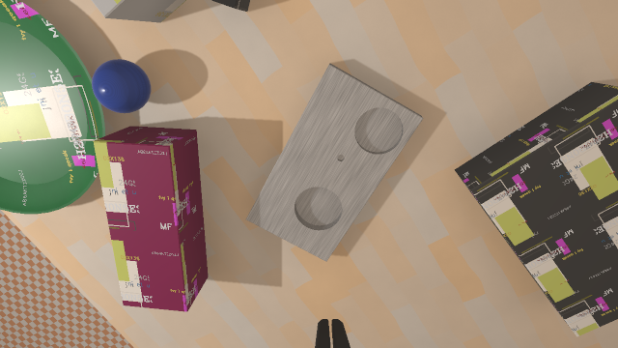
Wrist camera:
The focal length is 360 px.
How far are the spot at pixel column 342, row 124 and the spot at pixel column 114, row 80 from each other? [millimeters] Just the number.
166
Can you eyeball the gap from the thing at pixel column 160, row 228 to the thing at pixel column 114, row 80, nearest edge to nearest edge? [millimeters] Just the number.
15
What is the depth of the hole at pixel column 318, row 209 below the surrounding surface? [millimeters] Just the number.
9
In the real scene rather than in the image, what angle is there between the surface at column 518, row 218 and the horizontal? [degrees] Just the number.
0
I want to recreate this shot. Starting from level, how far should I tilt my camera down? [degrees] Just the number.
69
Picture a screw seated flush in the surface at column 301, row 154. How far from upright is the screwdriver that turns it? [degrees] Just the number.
0
